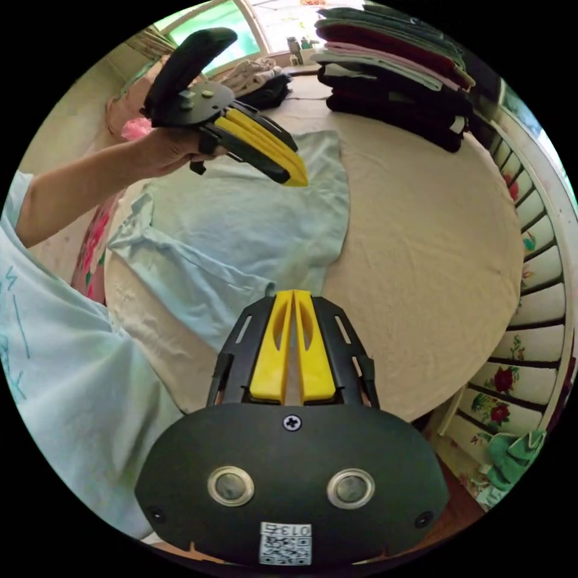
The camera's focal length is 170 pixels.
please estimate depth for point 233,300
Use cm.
Roughly 21.0 cm.
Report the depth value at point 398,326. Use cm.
Roughly 17.1 cm.
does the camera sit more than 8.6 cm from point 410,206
Yes.
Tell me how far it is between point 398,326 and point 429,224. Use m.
Roughly 0.158 m.
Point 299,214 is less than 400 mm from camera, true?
Yes.
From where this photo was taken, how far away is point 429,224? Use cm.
Roughly 18.1 cm.
